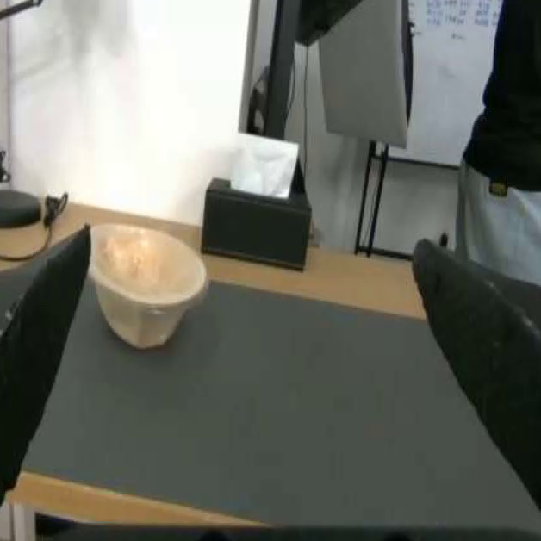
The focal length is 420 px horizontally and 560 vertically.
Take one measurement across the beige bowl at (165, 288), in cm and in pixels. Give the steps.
Physical size ~ 12.1 cm
Edges: (96, 285), (206, 290)
Size in the image = sqrt((206 - 96)**2 + (290 - 285)**2) = 110 px
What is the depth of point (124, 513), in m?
0.332
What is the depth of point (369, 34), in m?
1.821
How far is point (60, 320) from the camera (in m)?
0.111
